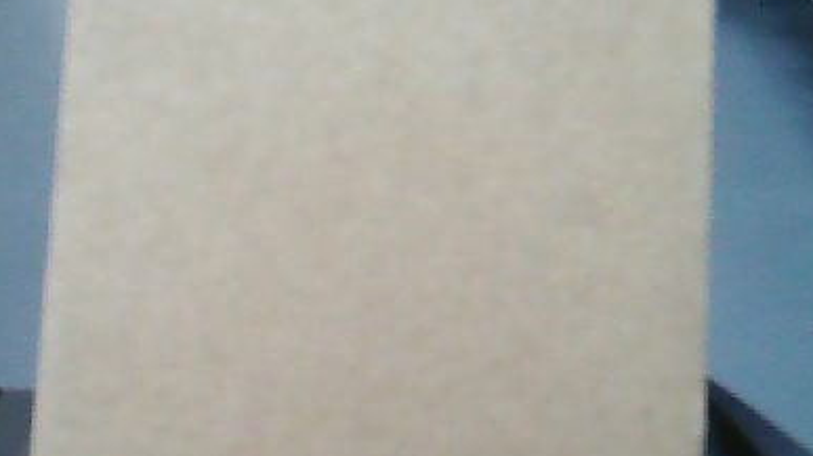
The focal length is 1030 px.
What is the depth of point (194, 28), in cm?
8.0
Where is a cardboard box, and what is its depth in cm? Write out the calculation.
Pixel: (370, 225)
Edges: (54, 195), (709, 208)
Apparent span = √((709 - 54)² + (208 - 195)²) = 655 px
Real span ≈ 5.0 cm
Distance from the camera = focal length · real span / apparent span = 1030 · 5.0 / 655 = 7.9 cm
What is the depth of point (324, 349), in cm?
7.9
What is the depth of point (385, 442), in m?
0.078
